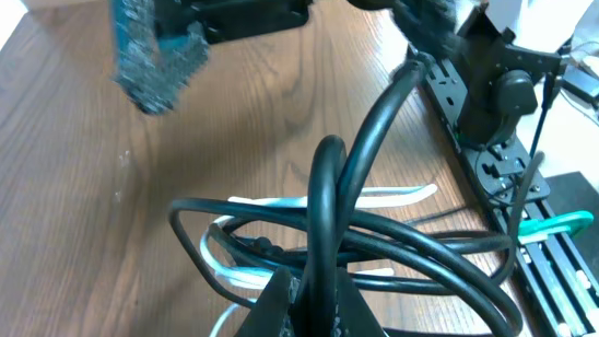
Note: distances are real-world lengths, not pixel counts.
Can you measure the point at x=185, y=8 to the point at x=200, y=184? Around 330 millimetres.
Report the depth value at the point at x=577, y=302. About 305 millimetres from the camera.
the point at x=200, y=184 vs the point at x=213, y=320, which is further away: The point at x=200, y=184 is the more distant one.
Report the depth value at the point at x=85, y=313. Approximately 376 millimetres.
